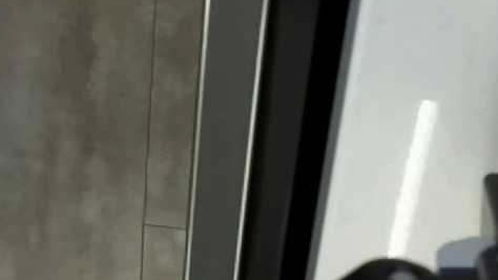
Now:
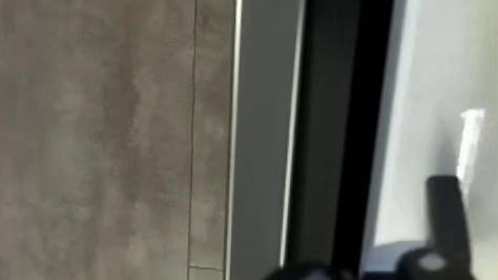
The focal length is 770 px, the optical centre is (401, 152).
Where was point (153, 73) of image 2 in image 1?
[113, 27]
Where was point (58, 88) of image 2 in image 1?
[13, 39]
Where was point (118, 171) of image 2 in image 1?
[73, 125]
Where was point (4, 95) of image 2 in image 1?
out of view
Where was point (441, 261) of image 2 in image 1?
on the gripper
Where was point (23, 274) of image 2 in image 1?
out of view
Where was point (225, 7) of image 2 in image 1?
out of view
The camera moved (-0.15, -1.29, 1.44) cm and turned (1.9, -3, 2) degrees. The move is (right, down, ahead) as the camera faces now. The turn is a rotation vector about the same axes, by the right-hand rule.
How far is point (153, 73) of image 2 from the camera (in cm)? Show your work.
Match in image 1: (113, 27)
Lens distortion: small
Without the rotation = (113, 27) rotated by (-1.9, 3, -2) degrees = (156, 64)
Shift in y = 64 - 73 = -9 px, too small to triangulate
Estimated depth: about 108.5 cm
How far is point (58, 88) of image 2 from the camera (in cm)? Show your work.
Match in image 1: (13, 39)
Lens distortion: small
Without the rotation = (13, 39) rotated by (-1.9, 3, -2) degrees = (61, 80)
Shift in y = 80 - 88 = -8 px, too small to triangulate
Estimated depth: about 109.1 cm
